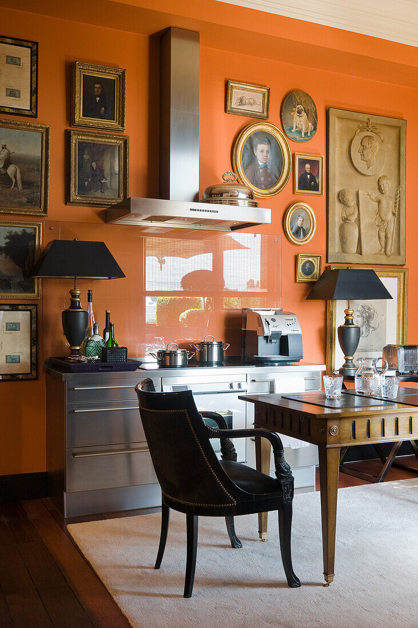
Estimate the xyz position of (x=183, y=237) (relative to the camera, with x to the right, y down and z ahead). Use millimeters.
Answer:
(-199, -596, 4691)

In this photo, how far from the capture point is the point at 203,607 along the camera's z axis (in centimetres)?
262

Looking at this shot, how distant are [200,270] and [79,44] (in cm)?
186

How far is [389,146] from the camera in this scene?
5.59 meters

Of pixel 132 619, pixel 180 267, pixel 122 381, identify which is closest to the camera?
pixel 132 619

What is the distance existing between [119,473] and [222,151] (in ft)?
8.60

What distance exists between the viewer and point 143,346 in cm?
455

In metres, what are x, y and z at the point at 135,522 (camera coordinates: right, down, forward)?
(-0.45, 1.27, 3.69)

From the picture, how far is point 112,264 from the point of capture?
4004mm

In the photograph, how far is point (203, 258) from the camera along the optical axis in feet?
15.7

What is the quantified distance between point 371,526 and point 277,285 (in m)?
2.14

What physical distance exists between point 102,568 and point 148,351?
185 cm

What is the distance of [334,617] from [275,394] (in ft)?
3.96

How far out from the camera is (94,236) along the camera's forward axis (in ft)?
14.4

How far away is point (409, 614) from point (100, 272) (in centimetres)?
257

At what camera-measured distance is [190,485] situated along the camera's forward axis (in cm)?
266

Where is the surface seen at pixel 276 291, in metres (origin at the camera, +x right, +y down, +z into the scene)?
(0.57, -0.19, 5.07)

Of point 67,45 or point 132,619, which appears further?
point 67,45

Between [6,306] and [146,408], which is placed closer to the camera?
[146,408]

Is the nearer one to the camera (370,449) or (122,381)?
(122,381)

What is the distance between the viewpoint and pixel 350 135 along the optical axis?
213 inches

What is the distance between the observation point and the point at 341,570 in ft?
9.83

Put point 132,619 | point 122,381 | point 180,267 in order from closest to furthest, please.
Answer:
point 132,619 → point 122,381 → point 180,267
